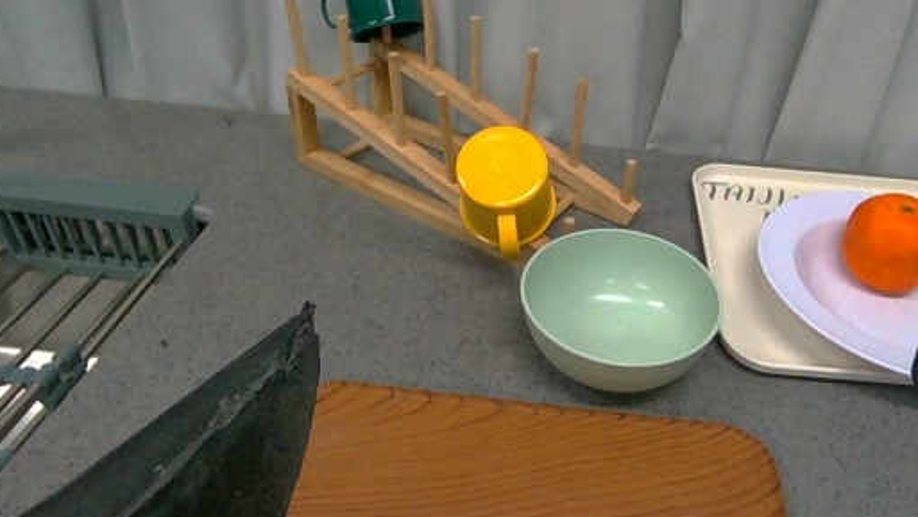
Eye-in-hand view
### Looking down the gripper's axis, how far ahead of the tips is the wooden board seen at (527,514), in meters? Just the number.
0.179

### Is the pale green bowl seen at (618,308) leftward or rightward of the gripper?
right

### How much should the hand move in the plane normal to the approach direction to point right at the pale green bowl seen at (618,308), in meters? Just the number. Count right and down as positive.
(0.045, 0.266)

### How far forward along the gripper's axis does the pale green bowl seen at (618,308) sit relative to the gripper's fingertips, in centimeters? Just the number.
35.1

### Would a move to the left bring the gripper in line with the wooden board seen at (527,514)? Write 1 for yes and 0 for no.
1

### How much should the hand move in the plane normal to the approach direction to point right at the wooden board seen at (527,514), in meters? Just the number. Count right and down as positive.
(-0.020, 0.277)

